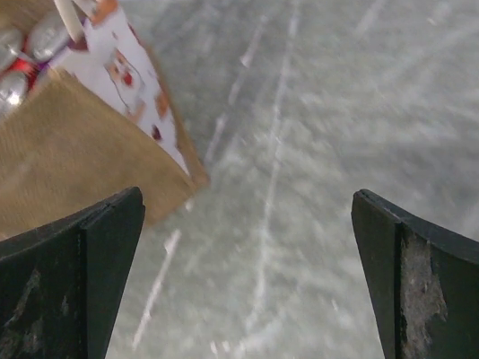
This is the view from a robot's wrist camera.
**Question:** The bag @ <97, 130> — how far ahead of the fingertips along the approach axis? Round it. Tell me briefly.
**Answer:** 8 cm from the fingertips.

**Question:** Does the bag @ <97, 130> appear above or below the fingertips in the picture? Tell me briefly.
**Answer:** The bag @ <97, 130> appears above the fingertips in the picture.

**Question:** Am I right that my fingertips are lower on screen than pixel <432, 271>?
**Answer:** No.

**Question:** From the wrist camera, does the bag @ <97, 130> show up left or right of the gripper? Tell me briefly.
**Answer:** The bag @ <97, 130>? left.

